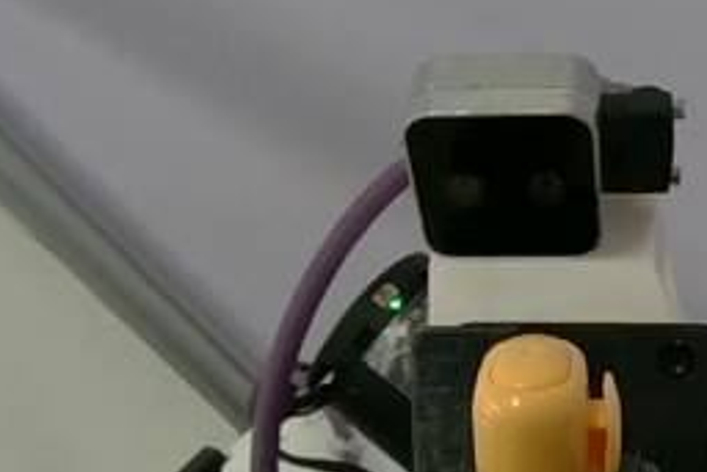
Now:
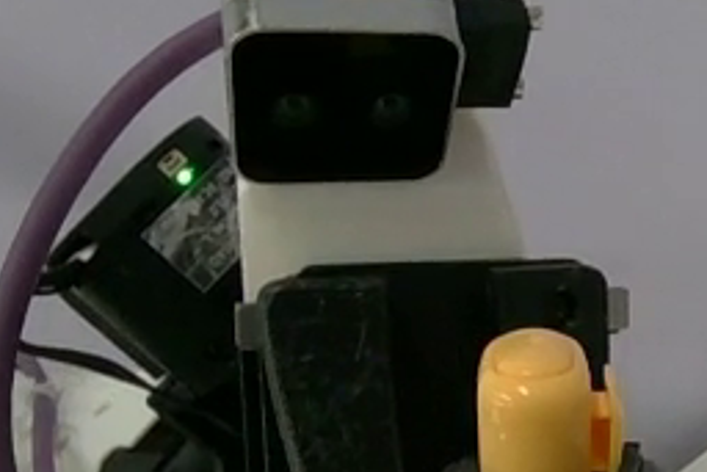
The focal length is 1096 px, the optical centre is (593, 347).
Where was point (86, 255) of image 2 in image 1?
moved
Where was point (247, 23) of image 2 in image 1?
moved
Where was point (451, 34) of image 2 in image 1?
moved
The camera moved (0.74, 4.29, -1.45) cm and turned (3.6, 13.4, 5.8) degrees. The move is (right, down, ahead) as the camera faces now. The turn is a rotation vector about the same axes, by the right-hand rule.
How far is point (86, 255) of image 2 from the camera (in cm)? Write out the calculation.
Same point in image 1: it moved, so can't triangulate
Depth ≈ 26.6 cm
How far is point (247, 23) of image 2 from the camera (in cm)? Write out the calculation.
Same point in image 1: it moved, so can't triangulate
Depth ≈ 19.3 cm
